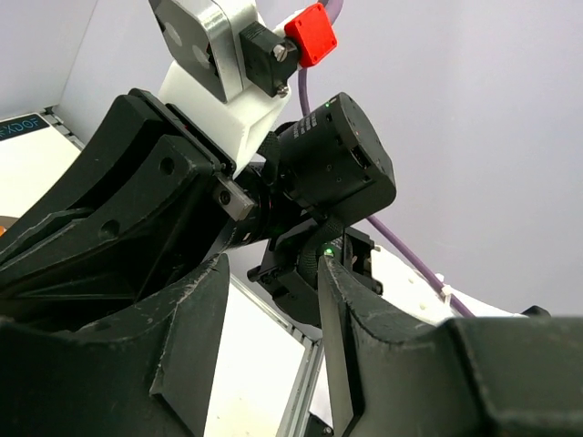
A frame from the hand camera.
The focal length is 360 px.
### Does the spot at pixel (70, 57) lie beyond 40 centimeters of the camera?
Yep

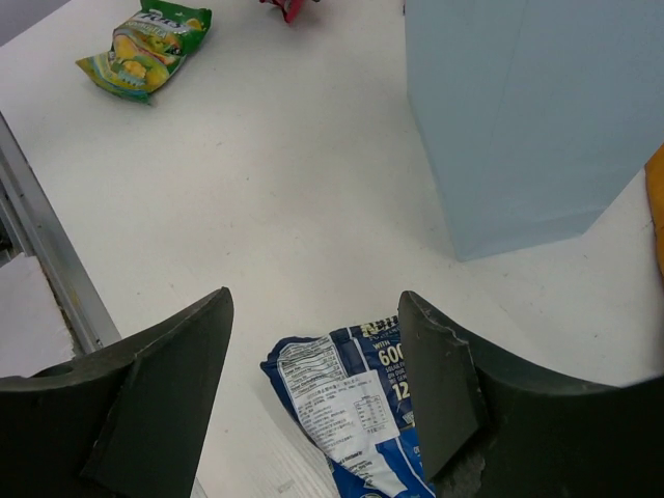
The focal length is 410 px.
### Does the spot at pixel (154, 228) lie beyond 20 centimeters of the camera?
Yep

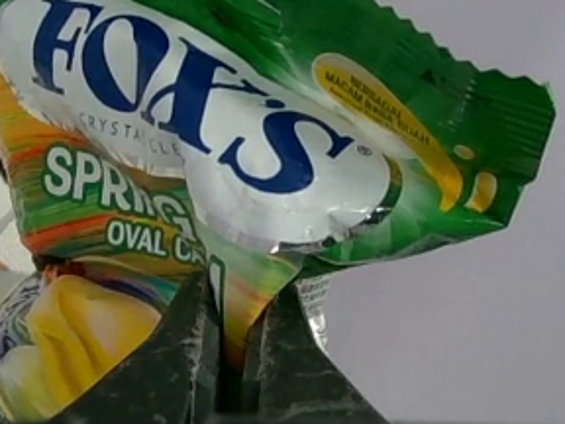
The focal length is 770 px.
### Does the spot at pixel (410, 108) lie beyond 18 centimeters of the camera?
Nope

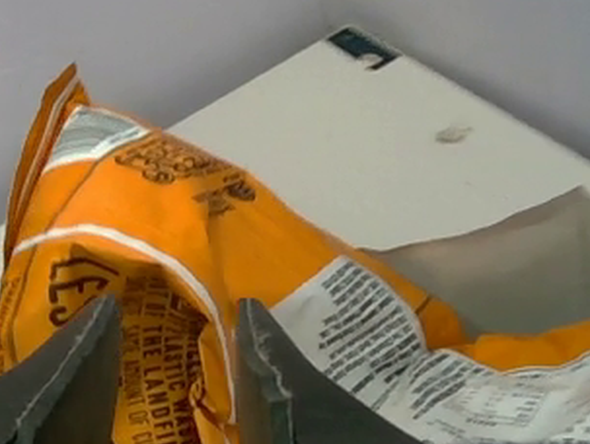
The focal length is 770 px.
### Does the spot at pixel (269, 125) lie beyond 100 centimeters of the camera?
Nope

